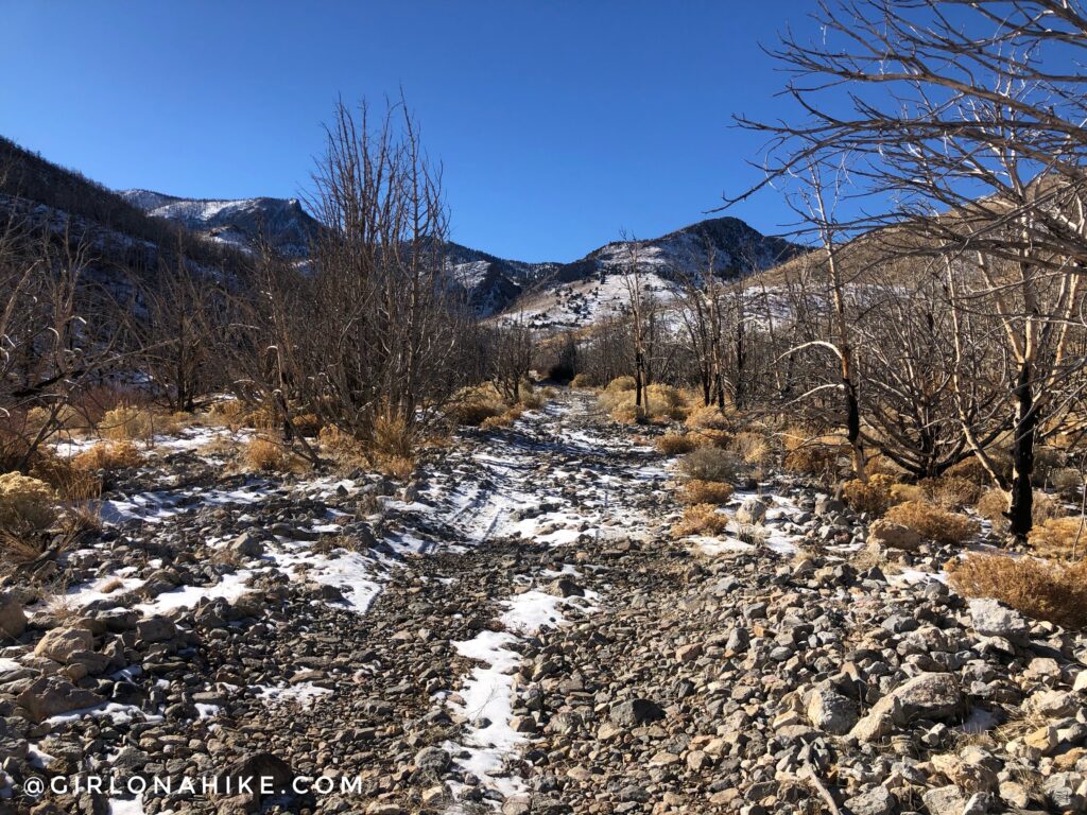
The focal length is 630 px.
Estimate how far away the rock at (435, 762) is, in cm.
285.3
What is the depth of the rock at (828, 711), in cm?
286.1
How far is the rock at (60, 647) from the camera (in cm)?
322.5
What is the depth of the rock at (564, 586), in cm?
522.3
